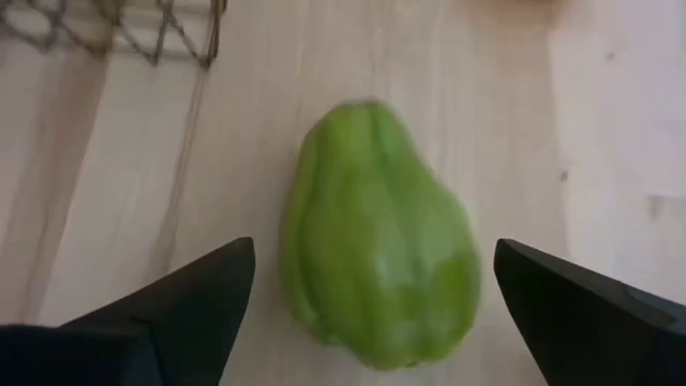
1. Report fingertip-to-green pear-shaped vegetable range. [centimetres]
0.7 centimeters
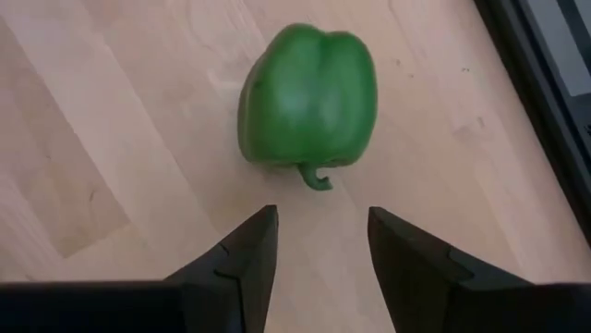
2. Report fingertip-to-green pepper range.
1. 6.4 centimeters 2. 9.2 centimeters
1
